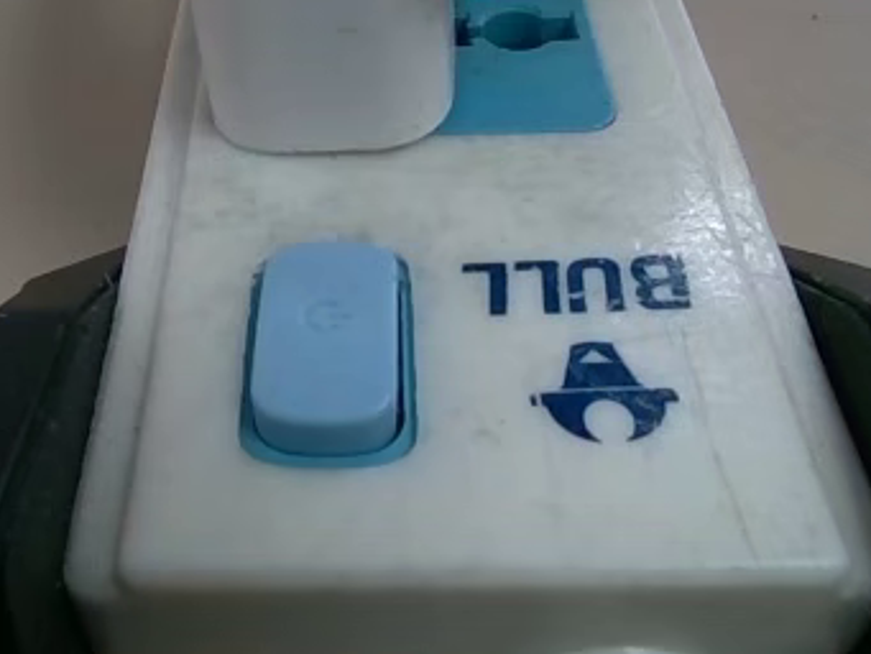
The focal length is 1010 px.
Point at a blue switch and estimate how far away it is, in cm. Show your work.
Pixel: (328, 348)
Edge pixels: (249, 352), (407, 352)
Span in the image = 407 - 249 = 158 px
Actual span ≈ 1.2 cm
Depth = focal length * actual span / span in the image = 1010 * 1.2 / 158 = 7.7 cm
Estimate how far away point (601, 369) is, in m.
0.076
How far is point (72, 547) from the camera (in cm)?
6.9
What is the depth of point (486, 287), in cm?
8.3
